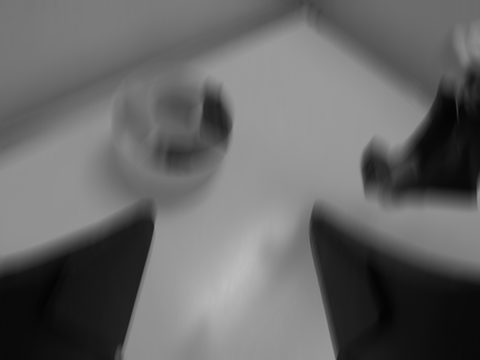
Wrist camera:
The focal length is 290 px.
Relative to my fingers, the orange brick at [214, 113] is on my left.
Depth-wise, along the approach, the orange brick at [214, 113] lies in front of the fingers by 23 cm.
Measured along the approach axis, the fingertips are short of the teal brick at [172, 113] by 21 cm.
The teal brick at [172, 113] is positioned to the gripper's left.
